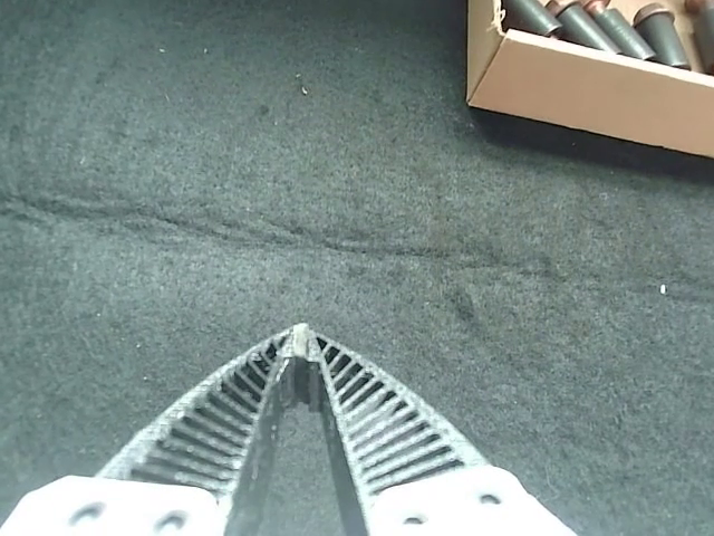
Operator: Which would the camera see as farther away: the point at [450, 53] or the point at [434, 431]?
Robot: point at [450, 53]
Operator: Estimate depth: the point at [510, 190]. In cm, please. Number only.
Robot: 21.3
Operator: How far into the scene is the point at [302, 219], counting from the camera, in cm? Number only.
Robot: 18.8
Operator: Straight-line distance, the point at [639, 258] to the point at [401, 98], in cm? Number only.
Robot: 12.0
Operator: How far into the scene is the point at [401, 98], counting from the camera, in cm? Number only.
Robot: 22.3
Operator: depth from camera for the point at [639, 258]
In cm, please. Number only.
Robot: 21.1
